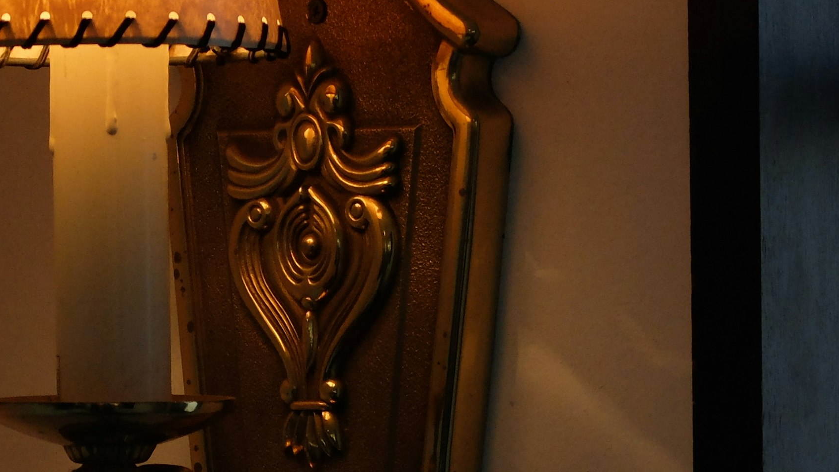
<question>From the camera, how far is the scroll ornament on backplate at (x=313, y=244)? In meters, please. Reply in plain English.</question>
<answer>Looks like 0.854 m.</answer>
<question>From the camera, how far is the ornate brass backplate at (x=343, y=333)? In meters, please. Reply in plain English.</question>
<answer>Looks like 0.846 m.</answer>
<question>From the camera, how far is the white candle tube? In meters, please. Reply in plain English.</question>
<answer>Looks like 0.778 m.</answer>
<question>From the camera, how far is the wall sconce lamp? In meters, please. Reply in plain English.</question>
<answer>Looks like 0.875 m.</answer>
